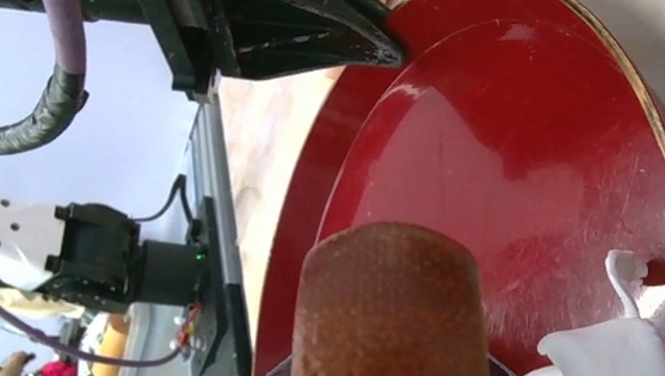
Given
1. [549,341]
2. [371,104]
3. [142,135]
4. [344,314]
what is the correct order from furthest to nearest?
1. [142,135]
2. [371,104]
3. [549,341]
4. [344,314]

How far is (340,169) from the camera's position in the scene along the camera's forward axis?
351 millimetres

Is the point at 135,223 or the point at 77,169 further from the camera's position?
the point at 77,169

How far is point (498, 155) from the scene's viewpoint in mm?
227

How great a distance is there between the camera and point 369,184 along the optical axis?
32.5 cm

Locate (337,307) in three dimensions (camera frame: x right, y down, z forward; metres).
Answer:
(0.001, 0.013, 0.066)

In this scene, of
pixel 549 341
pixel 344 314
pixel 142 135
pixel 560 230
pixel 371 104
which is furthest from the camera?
pixel 142 135

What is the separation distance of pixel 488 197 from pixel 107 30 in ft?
2.22

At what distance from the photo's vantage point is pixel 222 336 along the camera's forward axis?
543mm

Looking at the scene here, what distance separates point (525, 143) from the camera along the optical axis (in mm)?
214

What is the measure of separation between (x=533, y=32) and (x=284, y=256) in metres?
0.20

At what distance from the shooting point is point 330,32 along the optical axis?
28.3cm

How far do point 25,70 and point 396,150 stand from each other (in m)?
0.65

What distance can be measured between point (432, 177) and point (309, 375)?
0.696 feet

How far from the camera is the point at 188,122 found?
0.88 m

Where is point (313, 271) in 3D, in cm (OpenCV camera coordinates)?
(-0.2, 1.0, 7.3)

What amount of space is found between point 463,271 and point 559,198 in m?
0.14

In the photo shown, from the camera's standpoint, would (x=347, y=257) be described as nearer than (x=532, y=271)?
Yes

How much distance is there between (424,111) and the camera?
0.29m

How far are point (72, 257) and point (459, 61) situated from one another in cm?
41.6

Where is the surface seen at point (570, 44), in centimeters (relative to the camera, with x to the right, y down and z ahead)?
(8.1, -4.9, 20.0)

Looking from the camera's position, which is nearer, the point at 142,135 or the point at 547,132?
the point at 547,132

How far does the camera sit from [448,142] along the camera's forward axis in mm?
263
